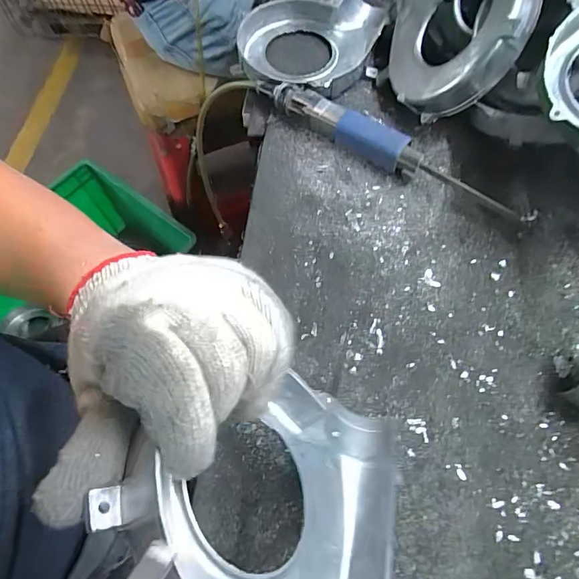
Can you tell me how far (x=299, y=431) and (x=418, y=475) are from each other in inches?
4.25

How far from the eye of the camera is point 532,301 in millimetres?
369

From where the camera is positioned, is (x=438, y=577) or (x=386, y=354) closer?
(x=438, y=577)

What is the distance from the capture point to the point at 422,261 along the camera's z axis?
0.392 m

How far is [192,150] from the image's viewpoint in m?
0.913

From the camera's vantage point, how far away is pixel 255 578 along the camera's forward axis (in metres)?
0.196

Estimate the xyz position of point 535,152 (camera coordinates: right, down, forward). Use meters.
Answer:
(0.236, -0.132, 0.418)

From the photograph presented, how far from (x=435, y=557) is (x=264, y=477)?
0.425 feet

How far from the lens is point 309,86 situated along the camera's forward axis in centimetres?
45.8

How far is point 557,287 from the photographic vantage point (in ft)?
1.222

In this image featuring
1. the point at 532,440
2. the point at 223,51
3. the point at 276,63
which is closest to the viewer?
the point at 532,440

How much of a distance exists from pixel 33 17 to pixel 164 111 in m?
1.235

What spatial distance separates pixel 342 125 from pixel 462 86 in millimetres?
114

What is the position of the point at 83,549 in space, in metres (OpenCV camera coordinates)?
(-0.145, 0.183, 0.306)

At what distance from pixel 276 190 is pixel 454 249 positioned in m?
0.178

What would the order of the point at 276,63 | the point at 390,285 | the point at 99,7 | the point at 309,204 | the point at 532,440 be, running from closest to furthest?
the point at 532,440
the point at 390,285
the point at 309,204
the point at 276,63
the point at 99,7

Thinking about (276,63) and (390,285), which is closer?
(390,285)

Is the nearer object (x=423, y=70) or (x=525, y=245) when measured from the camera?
(x=525, y=245)

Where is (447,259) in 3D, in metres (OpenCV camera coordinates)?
(0.142, -0.027, 0.391)

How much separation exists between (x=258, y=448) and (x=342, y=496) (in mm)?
80

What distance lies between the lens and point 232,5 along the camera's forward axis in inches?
27.85

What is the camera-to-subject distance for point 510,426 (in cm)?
33.0

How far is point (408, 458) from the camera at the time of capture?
0.326 metres
